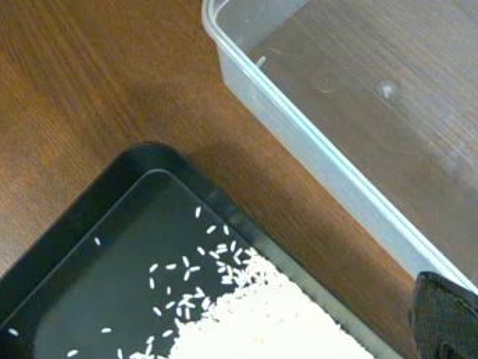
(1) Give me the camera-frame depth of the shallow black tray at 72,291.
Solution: ~0.289 m
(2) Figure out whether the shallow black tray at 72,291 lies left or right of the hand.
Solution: Left
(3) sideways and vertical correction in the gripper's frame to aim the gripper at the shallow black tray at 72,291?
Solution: Left 0.079 m, then down 0.142 m
